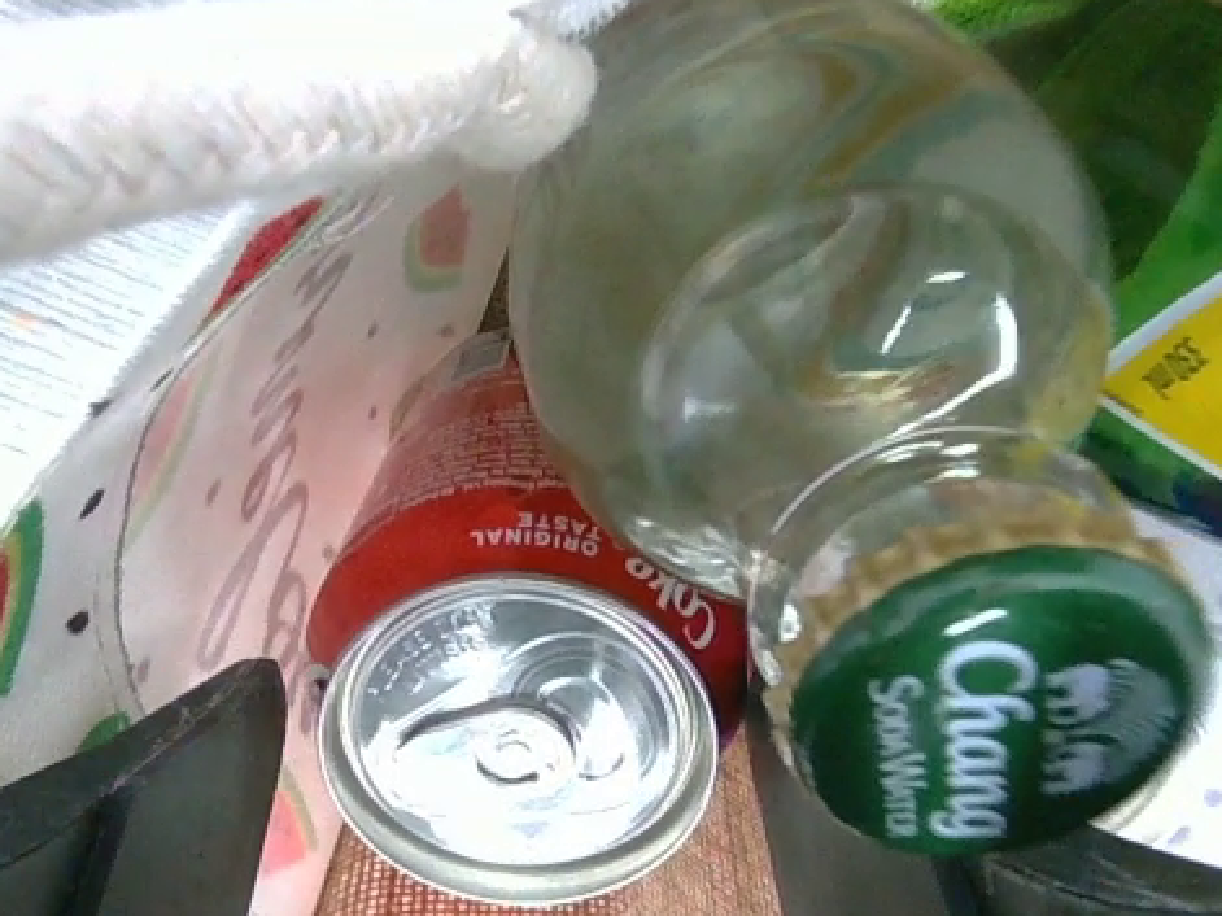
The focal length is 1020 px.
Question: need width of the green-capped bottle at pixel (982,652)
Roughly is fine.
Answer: The true width of the green-capped bottle at pixel (982,652) is 3cm.

